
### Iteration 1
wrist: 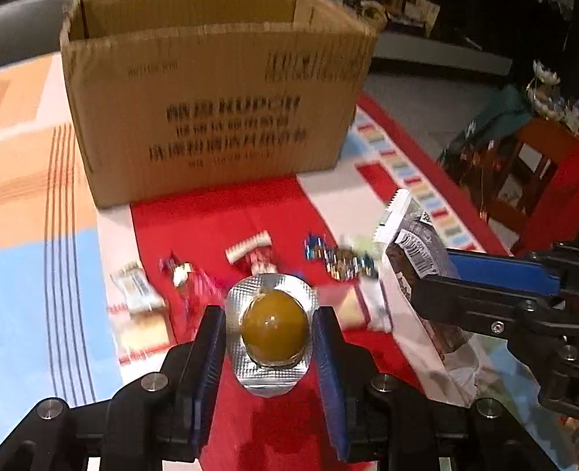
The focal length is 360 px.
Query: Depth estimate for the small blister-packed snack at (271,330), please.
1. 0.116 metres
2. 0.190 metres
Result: 1
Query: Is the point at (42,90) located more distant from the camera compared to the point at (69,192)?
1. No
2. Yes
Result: 2
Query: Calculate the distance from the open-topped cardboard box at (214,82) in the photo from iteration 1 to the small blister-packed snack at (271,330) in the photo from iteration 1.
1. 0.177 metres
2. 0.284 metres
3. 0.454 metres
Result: 1

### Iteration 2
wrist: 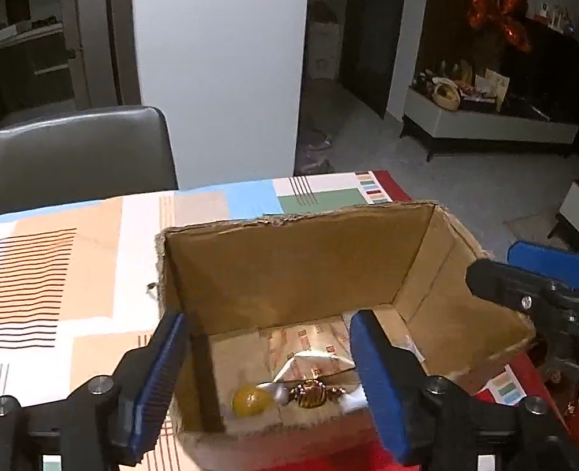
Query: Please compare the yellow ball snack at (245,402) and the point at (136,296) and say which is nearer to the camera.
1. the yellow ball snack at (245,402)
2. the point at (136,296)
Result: 1
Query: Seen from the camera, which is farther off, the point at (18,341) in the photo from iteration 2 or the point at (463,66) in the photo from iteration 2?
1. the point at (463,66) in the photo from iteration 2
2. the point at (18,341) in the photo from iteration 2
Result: 1

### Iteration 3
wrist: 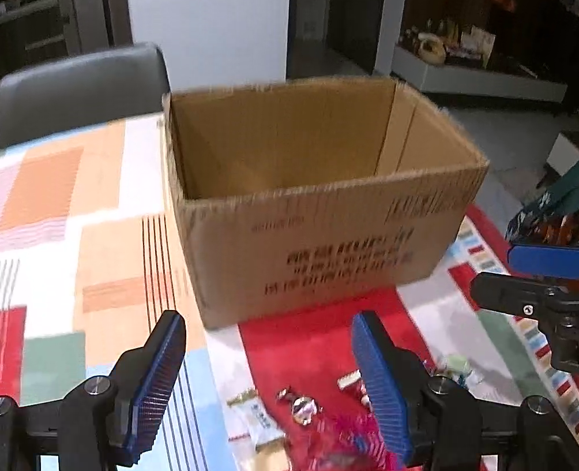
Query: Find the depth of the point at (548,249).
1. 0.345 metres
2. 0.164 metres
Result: 2
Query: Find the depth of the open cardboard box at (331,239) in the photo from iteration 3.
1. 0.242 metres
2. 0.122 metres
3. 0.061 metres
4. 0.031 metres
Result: 1
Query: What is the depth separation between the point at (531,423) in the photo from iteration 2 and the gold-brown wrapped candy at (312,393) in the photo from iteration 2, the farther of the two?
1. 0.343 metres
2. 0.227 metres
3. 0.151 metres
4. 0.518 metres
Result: 2
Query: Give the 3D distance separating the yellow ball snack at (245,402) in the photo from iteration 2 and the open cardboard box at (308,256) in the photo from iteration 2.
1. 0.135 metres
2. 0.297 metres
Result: 1
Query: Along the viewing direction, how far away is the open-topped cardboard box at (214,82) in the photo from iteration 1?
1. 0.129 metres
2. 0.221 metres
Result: 2
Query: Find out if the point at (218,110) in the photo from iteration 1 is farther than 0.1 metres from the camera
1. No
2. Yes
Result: 2
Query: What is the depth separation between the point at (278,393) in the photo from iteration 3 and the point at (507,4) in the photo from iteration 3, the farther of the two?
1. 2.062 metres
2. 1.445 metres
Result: 2
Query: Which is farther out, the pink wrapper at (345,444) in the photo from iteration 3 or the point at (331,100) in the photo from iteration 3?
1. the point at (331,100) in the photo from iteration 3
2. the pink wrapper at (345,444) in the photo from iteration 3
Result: 1
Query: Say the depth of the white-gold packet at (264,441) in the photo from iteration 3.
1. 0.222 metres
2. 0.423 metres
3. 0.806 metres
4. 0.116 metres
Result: 1
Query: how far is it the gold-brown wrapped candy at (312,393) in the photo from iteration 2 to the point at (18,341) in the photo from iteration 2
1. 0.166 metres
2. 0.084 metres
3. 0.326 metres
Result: 3
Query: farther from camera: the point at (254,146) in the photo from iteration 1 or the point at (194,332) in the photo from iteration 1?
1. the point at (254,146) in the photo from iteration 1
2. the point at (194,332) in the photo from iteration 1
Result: 1
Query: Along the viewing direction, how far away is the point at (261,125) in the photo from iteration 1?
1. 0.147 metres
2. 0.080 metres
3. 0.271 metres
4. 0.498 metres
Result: 3
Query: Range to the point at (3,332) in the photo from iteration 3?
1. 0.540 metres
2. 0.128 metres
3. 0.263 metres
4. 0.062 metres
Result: 3
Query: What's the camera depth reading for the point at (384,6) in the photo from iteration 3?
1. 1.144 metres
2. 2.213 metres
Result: 2
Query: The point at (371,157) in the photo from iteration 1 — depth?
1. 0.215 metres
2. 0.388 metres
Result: 2
